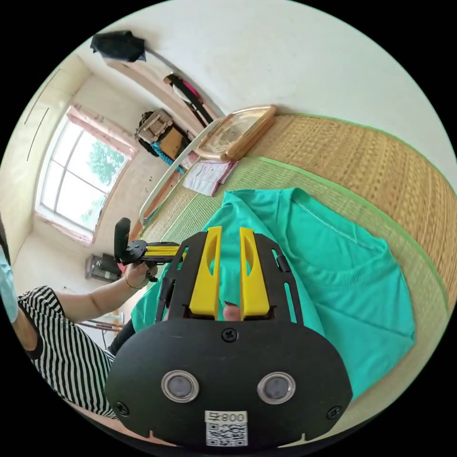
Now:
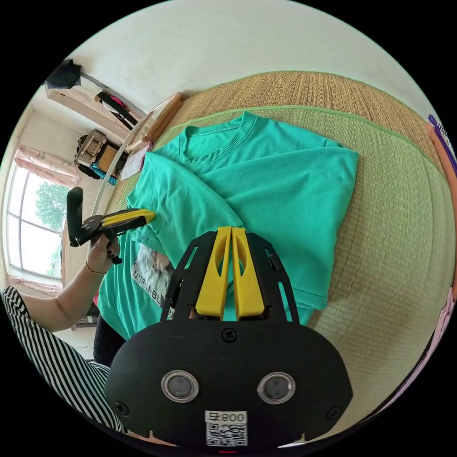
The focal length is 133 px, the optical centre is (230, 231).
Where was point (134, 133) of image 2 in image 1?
[207, 134]
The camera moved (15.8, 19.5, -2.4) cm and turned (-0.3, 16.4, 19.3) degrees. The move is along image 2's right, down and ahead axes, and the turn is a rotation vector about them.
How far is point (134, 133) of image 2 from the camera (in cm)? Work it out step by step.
Match in image 1: (207, 134)
Lens distortion: too large to triangulate
Depth ≈ 65.6 cm
